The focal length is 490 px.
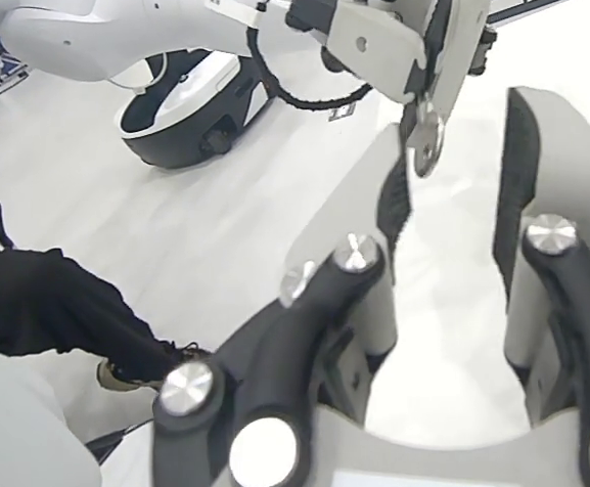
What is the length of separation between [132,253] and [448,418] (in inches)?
81.61

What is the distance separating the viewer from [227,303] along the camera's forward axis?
5.402 ft

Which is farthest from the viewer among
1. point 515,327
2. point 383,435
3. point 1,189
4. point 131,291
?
point 1,189

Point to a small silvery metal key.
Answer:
(425,146)

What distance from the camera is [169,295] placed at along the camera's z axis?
185.8 cm

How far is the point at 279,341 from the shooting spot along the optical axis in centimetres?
8.3

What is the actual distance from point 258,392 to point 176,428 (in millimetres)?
12

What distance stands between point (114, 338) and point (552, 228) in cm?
109.9

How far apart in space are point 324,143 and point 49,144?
2745 mm

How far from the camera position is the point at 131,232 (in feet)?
7.773

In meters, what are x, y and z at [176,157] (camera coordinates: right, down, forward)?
(-0.566, -0.424, 2.518)

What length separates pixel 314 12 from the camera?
0.188m

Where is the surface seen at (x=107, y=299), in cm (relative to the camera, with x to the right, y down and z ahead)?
(-34.8, 9.7, 107.8)

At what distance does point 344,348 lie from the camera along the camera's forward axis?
88 millimetres

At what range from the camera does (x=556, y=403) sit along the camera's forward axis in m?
0.073

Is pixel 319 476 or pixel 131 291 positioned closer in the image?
pixel 319 476

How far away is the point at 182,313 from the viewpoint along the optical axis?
1.743 meters

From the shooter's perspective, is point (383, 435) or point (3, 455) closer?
point (383, 435)
